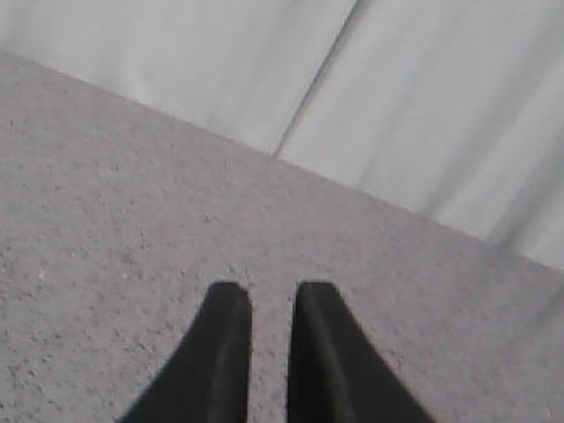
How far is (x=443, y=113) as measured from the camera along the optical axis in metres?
0.77

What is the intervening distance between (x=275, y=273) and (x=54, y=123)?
0.19m

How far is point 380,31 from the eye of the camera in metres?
0.68

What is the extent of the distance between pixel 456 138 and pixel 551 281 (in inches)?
7.32

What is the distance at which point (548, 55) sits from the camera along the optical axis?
0.74m

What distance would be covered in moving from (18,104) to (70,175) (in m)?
0.08

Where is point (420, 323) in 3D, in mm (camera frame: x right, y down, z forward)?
(103, 82, 606)

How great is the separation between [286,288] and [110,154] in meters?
0.16

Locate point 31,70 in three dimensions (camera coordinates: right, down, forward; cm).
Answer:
(-19.5, -10.9, 61.0)

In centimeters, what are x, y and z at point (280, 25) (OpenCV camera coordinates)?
(-0.1, -16.0, 67.0)

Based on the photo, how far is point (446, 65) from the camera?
2.421 ft

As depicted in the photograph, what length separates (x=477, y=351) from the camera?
2.029 ft

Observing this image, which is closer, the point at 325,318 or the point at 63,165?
the point at 325,318

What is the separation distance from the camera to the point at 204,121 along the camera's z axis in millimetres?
695

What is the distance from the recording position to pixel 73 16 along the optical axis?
25.02 inches

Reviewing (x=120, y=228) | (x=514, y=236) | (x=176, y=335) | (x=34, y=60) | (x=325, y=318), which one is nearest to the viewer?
(x=325, y=318)

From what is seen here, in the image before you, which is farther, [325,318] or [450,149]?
[450,149]

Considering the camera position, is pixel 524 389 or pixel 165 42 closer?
pixel 524 389

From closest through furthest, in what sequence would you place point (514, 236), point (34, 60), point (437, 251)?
point (34, 60) → point (437, 251) → point (514, 236)

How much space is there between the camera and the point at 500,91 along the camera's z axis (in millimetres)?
759

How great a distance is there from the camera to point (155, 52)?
655 millimetres

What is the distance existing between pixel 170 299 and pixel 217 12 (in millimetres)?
277

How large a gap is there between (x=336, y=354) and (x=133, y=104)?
1.924 ft
